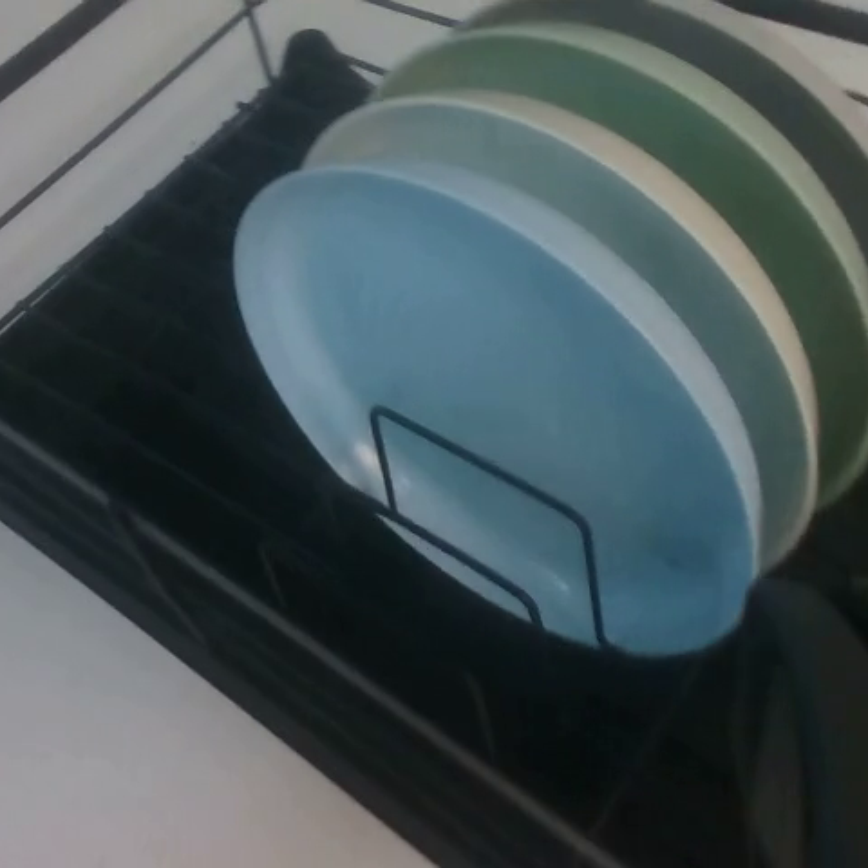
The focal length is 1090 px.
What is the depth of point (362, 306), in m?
0.347
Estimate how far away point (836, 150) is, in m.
0.303
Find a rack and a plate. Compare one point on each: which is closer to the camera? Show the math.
Rack: at (113, 420), depth ≈ 46.6 cm
Plate: at (422, 290), depth ≈ 32.2 cm
Comparison: 32.2 < 46.6
Answer: plate
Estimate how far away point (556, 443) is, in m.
0.328
